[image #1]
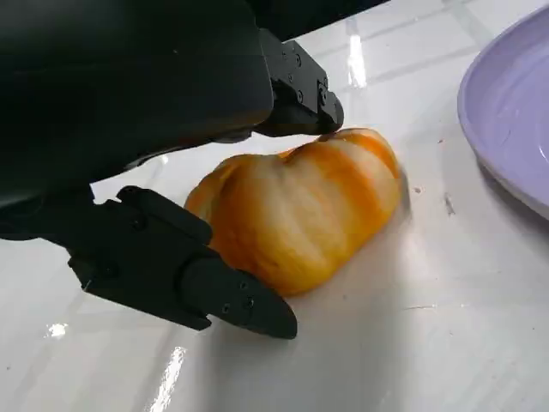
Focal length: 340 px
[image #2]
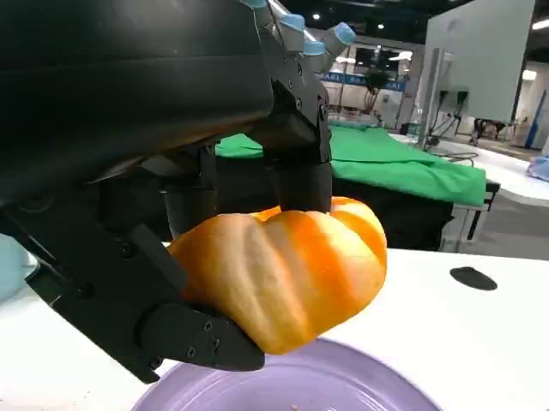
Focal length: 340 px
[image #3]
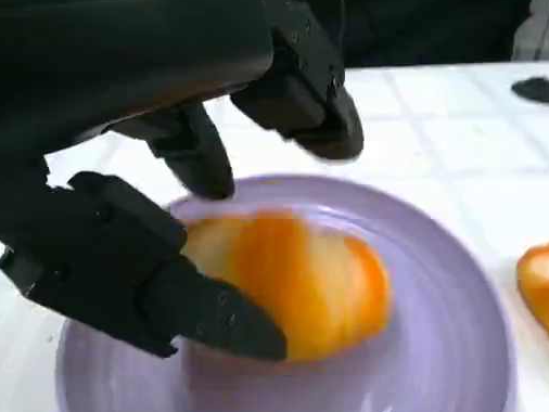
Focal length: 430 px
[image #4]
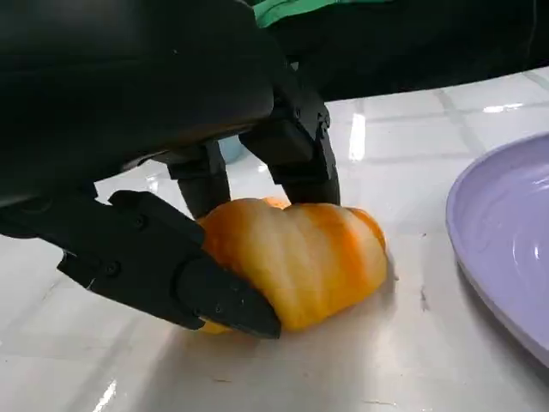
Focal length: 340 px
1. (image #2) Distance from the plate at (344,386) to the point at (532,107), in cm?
576.6 cm
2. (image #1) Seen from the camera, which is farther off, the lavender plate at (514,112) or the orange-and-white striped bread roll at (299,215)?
the lavender plate
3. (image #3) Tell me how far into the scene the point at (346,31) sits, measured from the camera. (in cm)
61.0 cm
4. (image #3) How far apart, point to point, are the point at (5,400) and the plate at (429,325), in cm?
19.7 cm
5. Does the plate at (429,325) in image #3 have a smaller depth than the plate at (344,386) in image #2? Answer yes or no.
yes
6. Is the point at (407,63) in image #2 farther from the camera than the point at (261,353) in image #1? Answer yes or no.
yes
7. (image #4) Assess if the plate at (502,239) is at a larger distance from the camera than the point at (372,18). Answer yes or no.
no
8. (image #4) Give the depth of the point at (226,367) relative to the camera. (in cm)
13.8 cm
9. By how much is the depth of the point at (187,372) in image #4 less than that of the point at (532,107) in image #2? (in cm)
447.1 cm
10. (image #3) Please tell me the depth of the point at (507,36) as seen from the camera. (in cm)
61.4 cm
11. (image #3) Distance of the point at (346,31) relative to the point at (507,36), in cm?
24.1 cm
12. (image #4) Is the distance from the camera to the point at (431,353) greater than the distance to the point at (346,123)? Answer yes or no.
no
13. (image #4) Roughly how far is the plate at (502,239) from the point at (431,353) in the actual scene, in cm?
7.1 cm
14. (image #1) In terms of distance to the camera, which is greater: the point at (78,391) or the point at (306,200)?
the point at (78,391)
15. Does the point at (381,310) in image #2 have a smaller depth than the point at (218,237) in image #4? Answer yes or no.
no
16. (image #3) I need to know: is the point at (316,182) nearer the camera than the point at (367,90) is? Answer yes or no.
yes
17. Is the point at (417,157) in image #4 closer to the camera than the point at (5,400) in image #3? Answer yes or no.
no
